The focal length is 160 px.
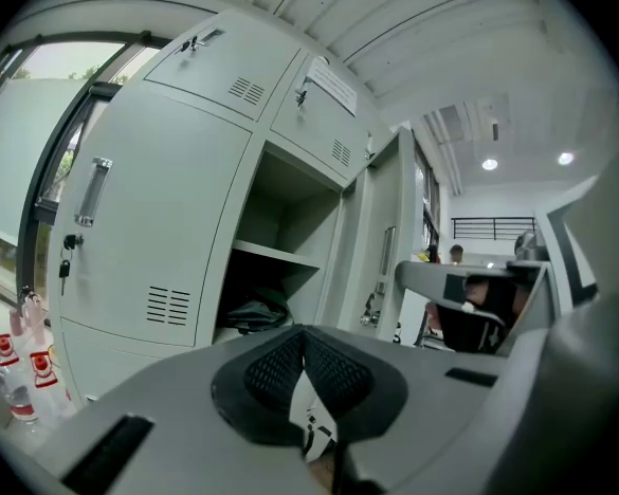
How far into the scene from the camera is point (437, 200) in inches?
181.96

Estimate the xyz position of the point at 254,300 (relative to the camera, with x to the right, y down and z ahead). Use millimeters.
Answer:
(-139, 137, 383)

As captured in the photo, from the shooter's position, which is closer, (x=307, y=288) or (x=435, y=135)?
(x=307, y=288)

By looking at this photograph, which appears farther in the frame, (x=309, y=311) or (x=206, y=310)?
(x=309, y=311)

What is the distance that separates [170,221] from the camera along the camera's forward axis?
7.90 inches

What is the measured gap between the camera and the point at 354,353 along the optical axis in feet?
0.225

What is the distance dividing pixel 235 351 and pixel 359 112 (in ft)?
2.449

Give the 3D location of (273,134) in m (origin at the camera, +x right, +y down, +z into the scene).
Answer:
(-0.076, -0.246, 0.299)

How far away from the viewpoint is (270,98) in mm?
286

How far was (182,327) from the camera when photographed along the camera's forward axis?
0.696ft

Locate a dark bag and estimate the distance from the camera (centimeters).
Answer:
(255, 314), 36.8 centimeters

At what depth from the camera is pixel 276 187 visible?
566mm

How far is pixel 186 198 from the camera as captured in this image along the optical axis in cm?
21.3

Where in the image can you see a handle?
[94, 189]

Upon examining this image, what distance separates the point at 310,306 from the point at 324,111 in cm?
58.1

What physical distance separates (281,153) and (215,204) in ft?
0.621

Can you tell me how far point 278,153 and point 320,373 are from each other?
38.4 centimetres

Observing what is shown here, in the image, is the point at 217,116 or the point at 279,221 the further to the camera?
the point at 279,221

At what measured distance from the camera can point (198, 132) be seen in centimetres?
21.0
